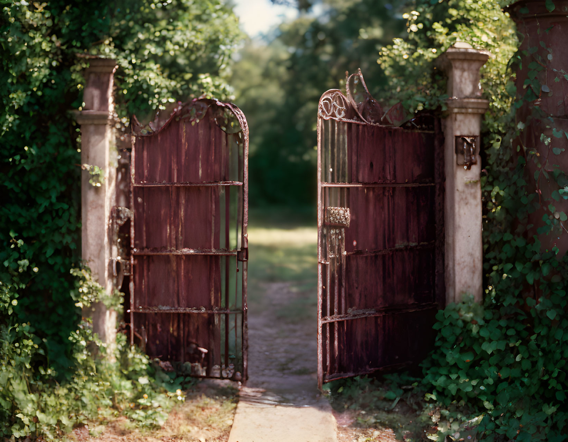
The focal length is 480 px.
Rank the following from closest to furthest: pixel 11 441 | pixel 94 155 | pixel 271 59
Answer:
pixel 11 441 → pixel 94 155 → pixel 271 59

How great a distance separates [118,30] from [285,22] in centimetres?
1686

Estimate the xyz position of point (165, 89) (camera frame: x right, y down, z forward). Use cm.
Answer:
(-129, -144, 528)

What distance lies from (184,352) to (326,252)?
1.71 meters

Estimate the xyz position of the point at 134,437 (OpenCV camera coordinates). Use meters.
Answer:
(-1.21, 1.75, 3.92)

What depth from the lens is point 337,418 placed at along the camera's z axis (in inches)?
167

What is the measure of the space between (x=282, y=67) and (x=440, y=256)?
2540cm

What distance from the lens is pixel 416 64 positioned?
18.7 feet

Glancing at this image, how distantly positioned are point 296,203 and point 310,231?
40.6ft

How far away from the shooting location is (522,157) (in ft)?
14.2

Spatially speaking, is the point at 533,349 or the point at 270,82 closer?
the point at 533,349

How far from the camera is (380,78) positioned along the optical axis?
43.7 ft

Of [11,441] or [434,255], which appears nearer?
[11,441]

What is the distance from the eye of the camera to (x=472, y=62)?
456 centimetres

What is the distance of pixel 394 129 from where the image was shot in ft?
15.6

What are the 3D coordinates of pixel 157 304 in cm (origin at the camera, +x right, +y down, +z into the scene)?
(-124, 81, 471)

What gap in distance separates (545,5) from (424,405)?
360 centimetres

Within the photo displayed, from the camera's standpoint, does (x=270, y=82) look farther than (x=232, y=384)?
Yes

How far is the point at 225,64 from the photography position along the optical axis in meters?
7.25

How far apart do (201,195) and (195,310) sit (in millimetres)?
1112

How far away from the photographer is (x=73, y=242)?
181 inches

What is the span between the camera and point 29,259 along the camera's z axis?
454cm

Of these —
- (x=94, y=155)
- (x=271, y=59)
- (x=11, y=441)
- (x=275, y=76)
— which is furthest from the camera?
(x=275, y=76)
